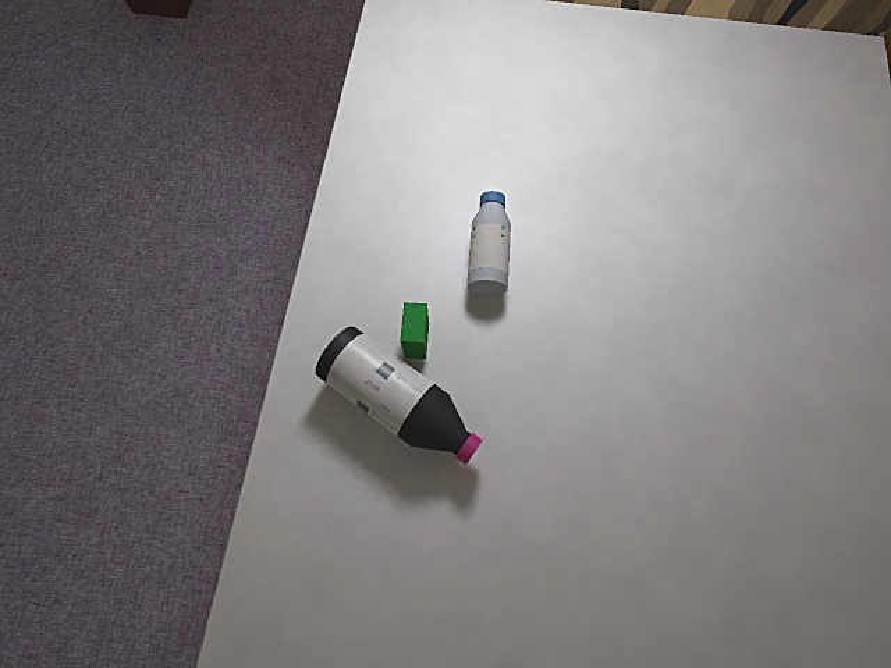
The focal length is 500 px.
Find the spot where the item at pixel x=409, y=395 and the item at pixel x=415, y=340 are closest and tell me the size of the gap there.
0.9 centimeters
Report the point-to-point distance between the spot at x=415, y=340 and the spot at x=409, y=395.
5.6 centimeters
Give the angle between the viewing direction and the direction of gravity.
17°
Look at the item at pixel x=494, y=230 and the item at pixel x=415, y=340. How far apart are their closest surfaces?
5.6 centimeters
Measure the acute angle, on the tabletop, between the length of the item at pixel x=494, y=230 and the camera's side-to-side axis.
85°
